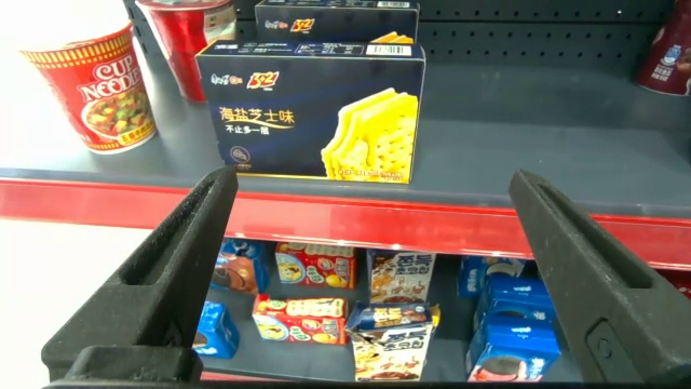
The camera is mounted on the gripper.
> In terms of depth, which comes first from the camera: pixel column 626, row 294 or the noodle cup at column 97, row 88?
Pixel column 626, row 294 is nearer the lens.
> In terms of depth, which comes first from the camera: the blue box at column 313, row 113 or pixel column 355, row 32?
The blue box at column 313, row 113 is nearer the lens.
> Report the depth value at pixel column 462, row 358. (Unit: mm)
Estimated at 625 mm.
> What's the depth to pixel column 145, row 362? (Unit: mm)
Roughly 62 mm from the viewpoint.
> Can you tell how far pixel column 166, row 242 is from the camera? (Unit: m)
Depth: 0.093 m.
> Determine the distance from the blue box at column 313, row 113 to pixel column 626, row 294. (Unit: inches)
Best guess: 9.7 in.
